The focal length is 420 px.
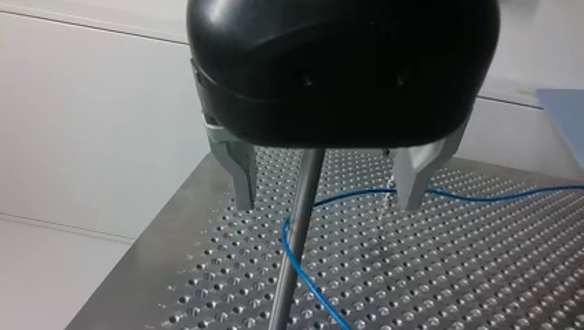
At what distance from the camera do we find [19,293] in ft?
3.784

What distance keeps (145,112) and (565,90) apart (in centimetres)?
119.1

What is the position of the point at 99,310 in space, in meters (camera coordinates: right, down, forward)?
(-0.134, 0.090, 0.286)

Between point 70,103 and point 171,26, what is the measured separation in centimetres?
37.1

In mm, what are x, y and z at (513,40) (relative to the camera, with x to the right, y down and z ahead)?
(639, -407, 1241)

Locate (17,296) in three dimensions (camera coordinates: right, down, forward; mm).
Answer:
(-764, 324, 1143)

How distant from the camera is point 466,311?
34.9 centimetres

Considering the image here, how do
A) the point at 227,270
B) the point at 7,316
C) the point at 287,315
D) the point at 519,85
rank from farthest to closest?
the point at 519,85 > the point at 7,316 > the point at 227,270 > the point at 287,315

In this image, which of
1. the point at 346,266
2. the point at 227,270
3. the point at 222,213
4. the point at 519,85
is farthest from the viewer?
the point at 519,85

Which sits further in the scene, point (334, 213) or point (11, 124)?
point (11, 124)

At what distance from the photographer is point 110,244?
4.602 ft

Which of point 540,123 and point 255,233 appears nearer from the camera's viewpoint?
point 255,233

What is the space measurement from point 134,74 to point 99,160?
31.1cm

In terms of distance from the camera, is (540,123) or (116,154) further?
(116,154)

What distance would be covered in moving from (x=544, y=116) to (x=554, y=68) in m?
0.230

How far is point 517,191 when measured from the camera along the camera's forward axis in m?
0.614

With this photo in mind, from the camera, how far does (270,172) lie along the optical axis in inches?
21.04

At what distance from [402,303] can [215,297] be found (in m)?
0.152

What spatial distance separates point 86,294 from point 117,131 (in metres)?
0.480

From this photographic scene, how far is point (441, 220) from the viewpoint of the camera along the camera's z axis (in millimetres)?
490

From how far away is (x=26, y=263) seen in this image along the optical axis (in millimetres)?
1261

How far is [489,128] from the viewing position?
116.1 cm

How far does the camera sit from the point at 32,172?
1.344 meters
